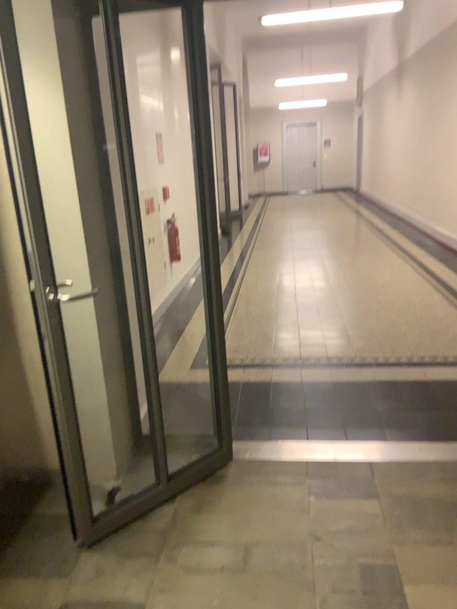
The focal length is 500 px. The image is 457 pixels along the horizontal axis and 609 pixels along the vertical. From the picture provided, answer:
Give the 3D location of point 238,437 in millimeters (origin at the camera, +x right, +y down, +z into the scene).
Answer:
(54, 722, 2602)

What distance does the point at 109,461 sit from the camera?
2.39 meters

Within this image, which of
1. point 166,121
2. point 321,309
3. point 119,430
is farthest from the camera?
point 321,309

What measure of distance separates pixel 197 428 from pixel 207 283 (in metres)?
0.79

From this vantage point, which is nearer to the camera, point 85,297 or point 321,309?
point 85,297

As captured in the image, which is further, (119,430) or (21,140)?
(119,430)

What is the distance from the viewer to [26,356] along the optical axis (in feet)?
7.48

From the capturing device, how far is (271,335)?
4.00 m

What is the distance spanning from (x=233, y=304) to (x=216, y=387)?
7.35ft

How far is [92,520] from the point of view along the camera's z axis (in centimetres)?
202

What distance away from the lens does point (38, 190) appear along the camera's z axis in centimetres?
173

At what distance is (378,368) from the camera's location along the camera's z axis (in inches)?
136

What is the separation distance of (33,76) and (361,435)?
7.31 feet

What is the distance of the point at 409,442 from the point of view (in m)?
2.57

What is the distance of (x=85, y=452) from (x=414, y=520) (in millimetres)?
1473

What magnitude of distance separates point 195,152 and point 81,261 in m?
0.68

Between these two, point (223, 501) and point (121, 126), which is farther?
point (223, 501)

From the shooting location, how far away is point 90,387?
2291mm

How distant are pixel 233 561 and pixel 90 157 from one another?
1.74 metres

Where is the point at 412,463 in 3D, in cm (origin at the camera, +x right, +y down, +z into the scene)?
(91, 82, 249)

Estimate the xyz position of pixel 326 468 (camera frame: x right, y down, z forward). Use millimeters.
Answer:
(471, 817, 2410)

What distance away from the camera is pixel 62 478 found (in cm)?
203

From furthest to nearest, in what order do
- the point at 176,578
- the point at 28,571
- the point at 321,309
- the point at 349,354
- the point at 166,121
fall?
the point at 321,309 → the point at 349,354 → the point at 166,121 → the point at 28,571 → the point at 176,578
